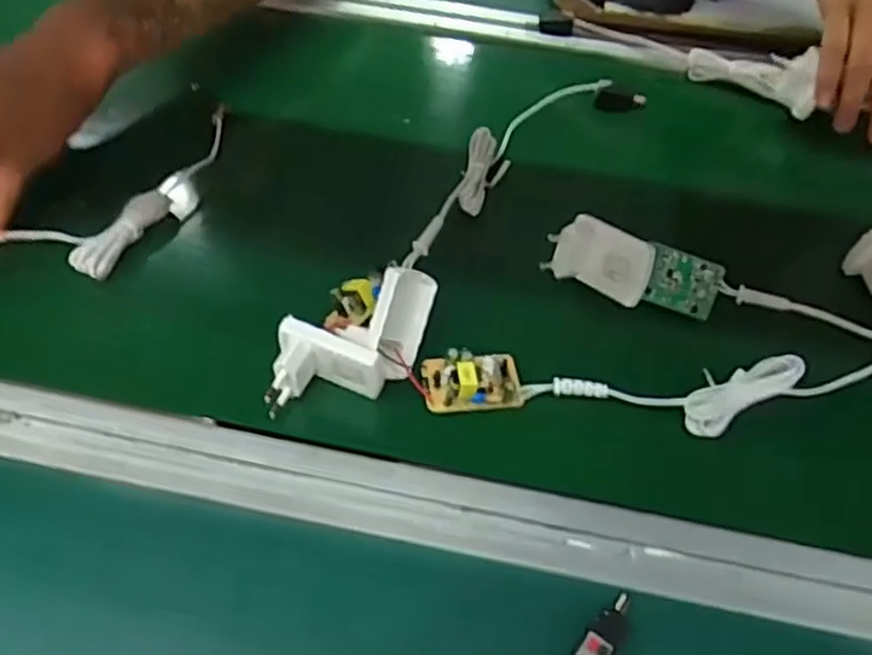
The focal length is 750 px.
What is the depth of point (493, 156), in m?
0.52
